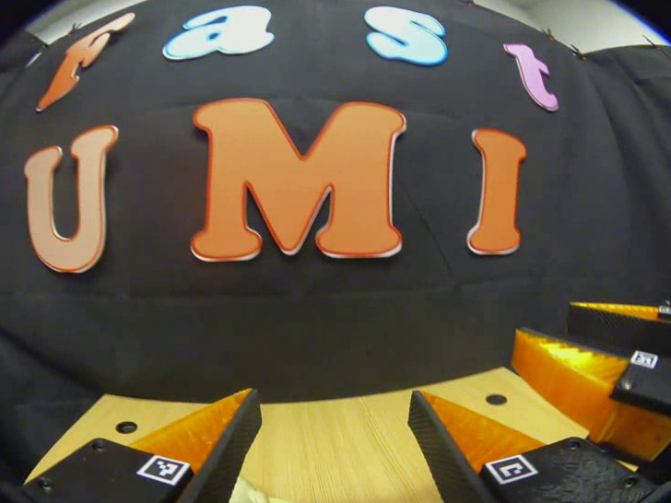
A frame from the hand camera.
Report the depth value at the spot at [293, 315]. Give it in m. That's 0.465 m.
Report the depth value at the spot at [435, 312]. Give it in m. That's 0.522 m.
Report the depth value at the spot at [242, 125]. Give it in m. That's 0.379 m.
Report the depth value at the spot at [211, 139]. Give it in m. That's 0.376 m.
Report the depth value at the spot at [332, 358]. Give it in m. That's 0.509 m.
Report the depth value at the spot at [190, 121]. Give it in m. That's 0.369 m.
